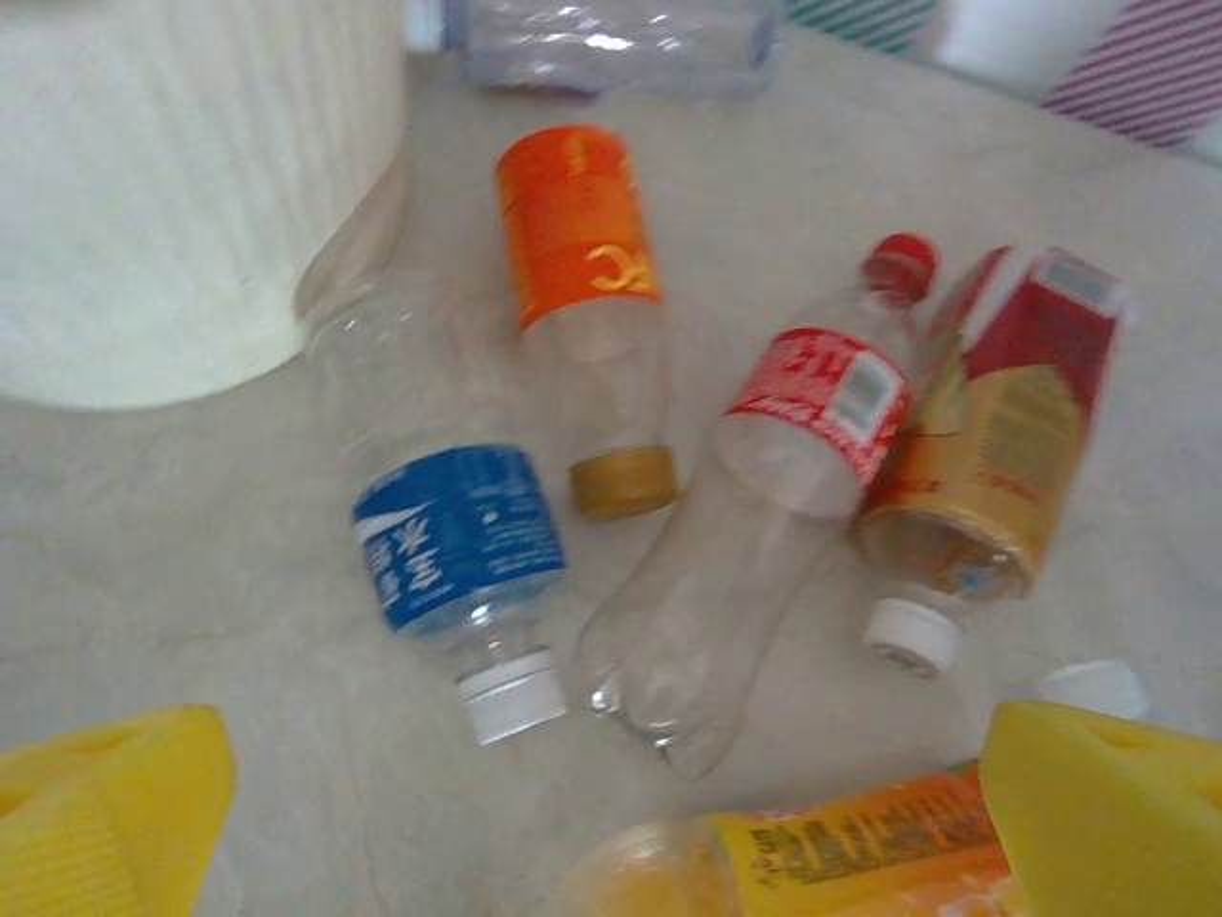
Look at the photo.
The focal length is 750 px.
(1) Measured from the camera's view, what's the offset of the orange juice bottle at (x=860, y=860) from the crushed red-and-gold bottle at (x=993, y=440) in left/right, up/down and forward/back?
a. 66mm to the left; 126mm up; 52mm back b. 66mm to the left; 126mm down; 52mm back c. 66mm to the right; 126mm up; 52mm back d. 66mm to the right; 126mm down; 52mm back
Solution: b
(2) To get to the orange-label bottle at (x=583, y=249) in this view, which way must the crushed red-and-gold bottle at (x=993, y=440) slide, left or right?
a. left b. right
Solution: a
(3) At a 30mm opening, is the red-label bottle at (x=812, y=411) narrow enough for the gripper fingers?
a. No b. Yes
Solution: a
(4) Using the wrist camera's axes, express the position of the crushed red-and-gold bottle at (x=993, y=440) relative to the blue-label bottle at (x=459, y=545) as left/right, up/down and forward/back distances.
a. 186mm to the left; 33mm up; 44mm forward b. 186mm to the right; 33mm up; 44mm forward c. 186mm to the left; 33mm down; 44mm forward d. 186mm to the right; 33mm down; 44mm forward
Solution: b
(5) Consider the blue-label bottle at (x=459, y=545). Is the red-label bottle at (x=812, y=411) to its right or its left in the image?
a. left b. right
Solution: b
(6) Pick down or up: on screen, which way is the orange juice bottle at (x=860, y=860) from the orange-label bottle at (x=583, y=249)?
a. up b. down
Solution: b
